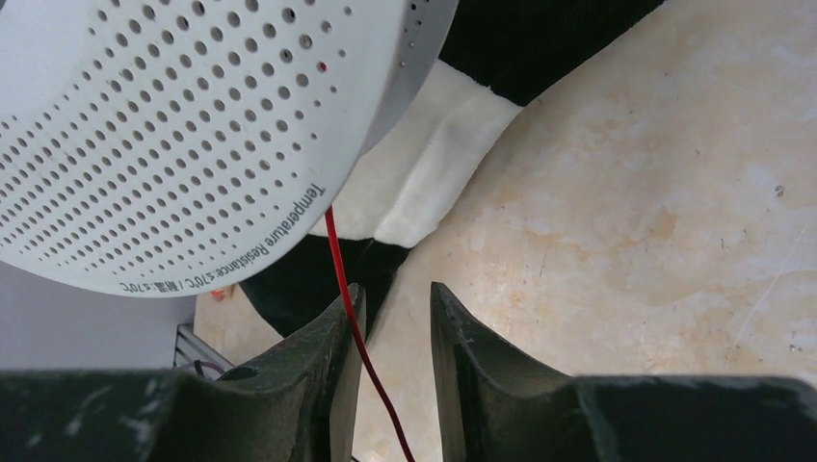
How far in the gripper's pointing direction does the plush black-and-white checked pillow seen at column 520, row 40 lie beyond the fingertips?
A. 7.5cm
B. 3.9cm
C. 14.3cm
C

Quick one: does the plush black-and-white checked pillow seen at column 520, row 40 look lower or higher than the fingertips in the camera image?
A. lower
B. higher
B

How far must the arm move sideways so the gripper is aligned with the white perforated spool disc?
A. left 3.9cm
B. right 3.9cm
A

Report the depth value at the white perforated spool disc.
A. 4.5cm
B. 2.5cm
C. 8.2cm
C

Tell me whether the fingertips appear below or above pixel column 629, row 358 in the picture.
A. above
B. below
A

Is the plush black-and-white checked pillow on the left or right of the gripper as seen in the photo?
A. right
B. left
A

